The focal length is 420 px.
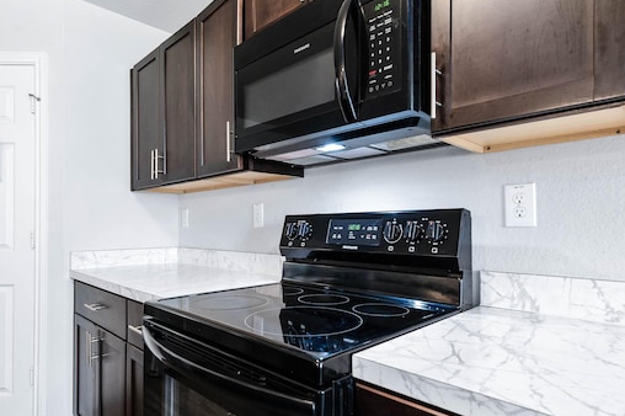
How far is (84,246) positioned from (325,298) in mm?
1650

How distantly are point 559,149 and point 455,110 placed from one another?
1.16 feet

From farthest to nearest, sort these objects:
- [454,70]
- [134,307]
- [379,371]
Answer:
[134,307]
[454,70]
[379,371]

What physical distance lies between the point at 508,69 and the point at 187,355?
3.41ft

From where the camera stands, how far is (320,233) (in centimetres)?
158

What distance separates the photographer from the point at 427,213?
51.2 inches

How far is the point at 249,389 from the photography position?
2.91 ft

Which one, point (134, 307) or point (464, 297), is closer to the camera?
point (464, 297)

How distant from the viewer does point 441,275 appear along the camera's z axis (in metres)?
1.22

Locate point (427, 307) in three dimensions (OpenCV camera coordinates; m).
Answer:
(0.34, 0.29, 1.22)

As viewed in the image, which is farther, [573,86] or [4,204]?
[4,204]

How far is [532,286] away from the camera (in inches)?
46.0

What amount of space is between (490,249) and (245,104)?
962 mm

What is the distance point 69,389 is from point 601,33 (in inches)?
106

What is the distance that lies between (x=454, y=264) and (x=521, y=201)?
0.86 ft

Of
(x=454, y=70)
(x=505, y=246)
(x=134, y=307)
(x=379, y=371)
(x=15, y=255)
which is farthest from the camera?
(x=15, y=255)

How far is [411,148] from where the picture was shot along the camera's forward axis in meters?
1.44

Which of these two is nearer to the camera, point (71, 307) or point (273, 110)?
point (273, 110)

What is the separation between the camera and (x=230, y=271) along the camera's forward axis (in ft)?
7.25

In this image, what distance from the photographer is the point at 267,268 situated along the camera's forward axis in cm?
202

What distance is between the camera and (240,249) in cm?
223

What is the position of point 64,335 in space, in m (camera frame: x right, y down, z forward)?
(-1.36, 0.70, 2.24)

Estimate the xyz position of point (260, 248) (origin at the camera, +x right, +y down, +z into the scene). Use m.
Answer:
(-0.27, 0.20, 2.10)
